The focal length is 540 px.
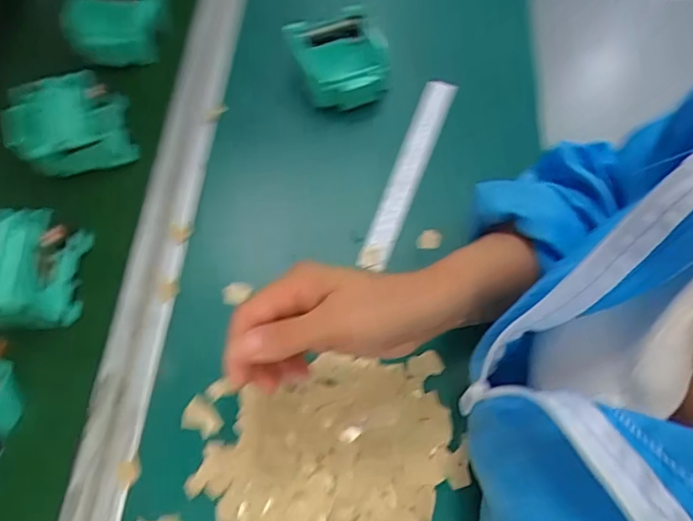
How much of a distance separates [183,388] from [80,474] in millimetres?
82

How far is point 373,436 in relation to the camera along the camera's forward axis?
0.369 m

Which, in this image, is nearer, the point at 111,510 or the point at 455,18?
the point at 111,510

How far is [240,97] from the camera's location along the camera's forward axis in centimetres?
48.1

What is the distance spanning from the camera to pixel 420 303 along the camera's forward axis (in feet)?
1.034

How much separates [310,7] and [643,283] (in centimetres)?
33.6

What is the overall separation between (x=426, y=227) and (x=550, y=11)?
0.855 feet

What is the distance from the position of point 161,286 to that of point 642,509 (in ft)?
1.105

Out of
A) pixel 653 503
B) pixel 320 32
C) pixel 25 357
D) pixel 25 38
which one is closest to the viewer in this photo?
pixel 653 503

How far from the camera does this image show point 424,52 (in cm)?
54.3

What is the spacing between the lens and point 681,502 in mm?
178

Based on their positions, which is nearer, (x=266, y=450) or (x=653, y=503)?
(x=653, y=503)

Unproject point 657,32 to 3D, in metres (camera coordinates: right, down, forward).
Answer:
(0.303, -0.222, 0.531)

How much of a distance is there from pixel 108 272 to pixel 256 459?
7.44 inches

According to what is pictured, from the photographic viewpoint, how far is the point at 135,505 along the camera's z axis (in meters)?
0.343

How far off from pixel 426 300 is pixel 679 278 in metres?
0.129

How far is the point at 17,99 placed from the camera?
43.4 cm

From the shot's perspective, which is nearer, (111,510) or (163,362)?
(111,510)

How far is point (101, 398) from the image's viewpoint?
0.369 meters

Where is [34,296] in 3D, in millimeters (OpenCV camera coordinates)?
(-216, 25, 373)

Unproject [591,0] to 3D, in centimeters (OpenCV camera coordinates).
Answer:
(23.4, -24.8, 51.9)

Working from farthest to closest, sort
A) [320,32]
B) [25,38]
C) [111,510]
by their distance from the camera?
[25,38] → [320,32] → [111,510]

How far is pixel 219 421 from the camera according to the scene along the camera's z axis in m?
0.372
